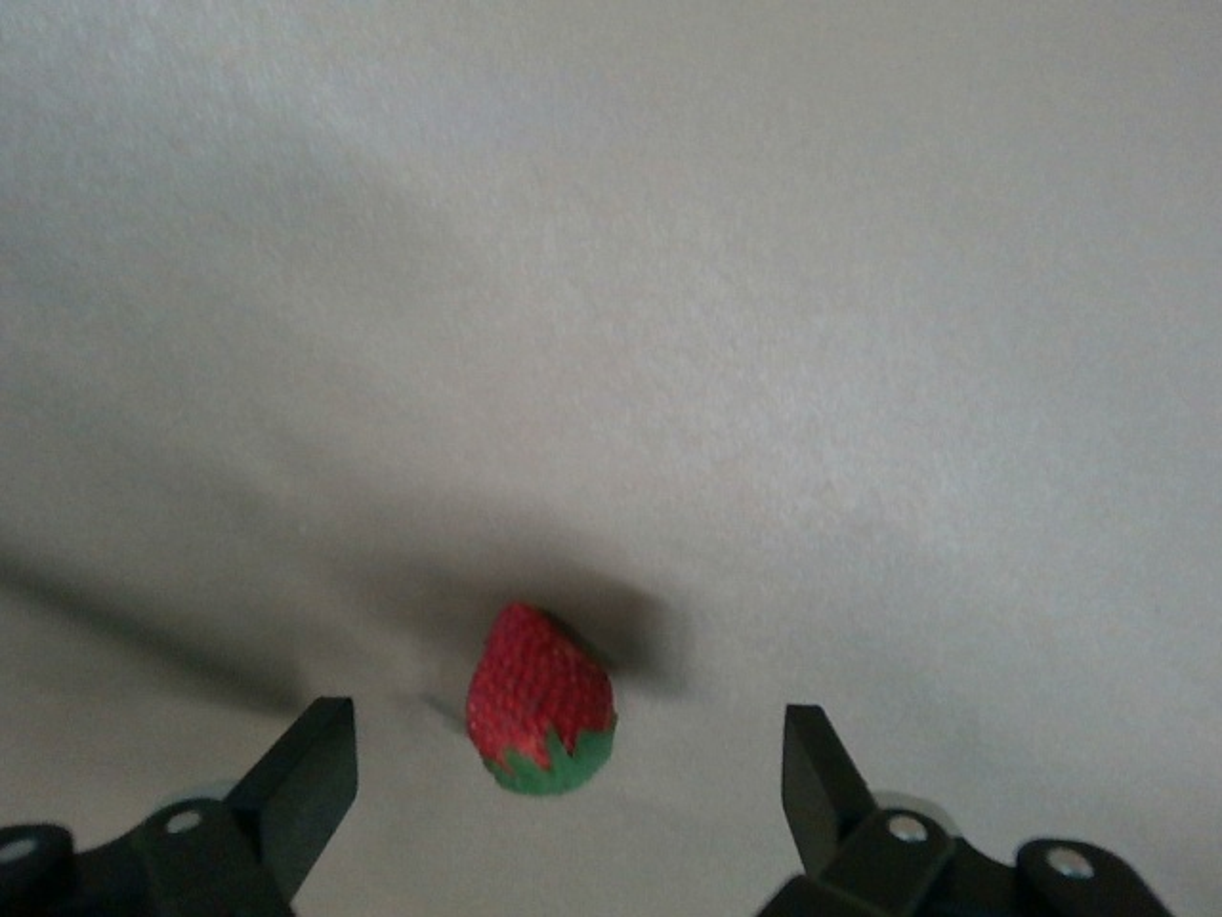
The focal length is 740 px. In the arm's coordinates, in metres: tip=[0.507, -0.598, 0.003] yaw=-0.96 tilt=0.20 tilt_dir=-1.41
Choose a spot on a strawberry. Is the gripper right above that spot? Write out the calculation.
Strawberry: pixel (541, 702)
Spot straight below the gripper: (570, 746)
Error right in the image ≈ -0.008 m
Error up in the image ≈ 0.019 m
Image right, in the arm's axes = (cos(yaw), sin(yaw)) = (cos(-0.96), sin(-0.96)) = (0.574, -0.819)
Image up, in the arm's axes = (-sin(yaw), cos(yaw)) = (0.819, 0.574)
Move = error right × image right + error up × image up = -0.008 × (0.574, -0.819) + 0.019 × (0.819, 0.574) = (0.011, 0.017) m
Target = tip + move = (0.507, -0.598) + (0.011, 0.017) = (0.518, -0.581) m
Length of the move = √(0.011² + 0.017²) = 0.02025 m
Lined up (within 0.02 m)? 0.02025 ≥ 0.02, so no
